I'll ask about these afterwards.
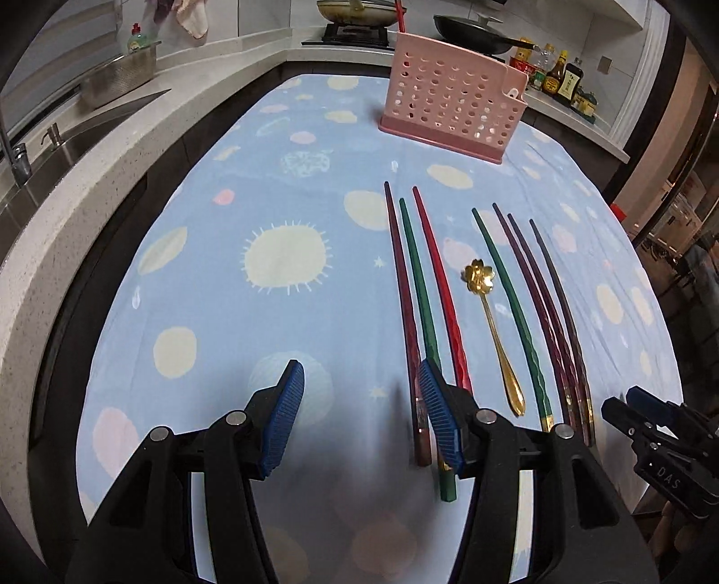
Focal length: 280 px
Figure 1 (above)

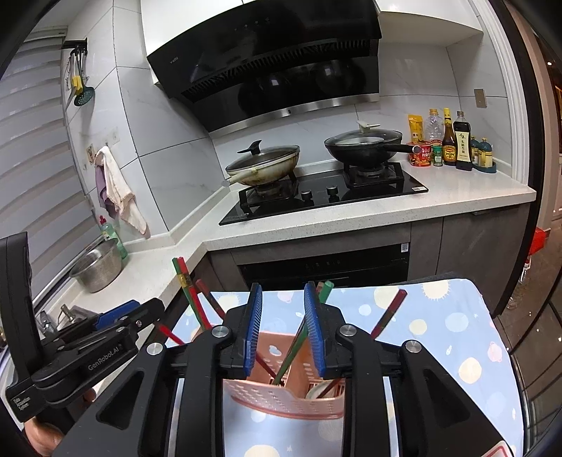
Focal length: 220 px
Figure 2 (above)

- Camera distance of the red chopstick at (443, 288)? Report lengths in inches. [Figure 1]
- Approx. 7.6 in.
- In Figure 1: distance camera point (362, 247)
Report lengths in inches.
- Approx. 8.1 in.
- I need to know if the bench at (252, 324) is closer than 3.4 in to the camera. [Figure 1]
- No.
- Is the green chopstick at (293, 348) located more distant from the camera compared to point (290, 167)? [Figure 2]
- No.
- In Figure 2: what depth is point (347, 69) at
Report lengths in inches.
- Approx. 27.5 in.
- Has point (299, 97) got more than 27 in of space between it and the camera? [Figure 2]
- Yes.
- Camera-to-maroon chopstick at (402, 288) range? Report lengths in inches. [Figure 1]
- Approx. 7.5 in.
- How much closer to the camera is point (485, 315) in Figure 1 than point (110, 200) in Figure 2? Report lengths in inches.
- 18.1 in.
